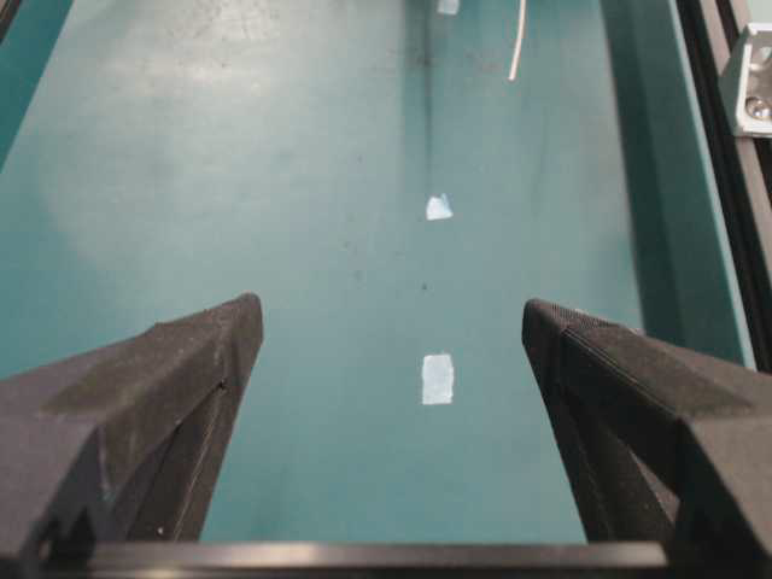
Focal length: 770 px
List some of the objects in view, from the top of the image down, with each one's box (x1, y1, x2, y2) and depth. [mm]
1. metal bracket: [719, 23, 772, 138], 264 mm
2. white tape piece: [426, 194, 454, 221], 293 mm
3. white tape piece: [422, 353, 455, 405], 255 mm

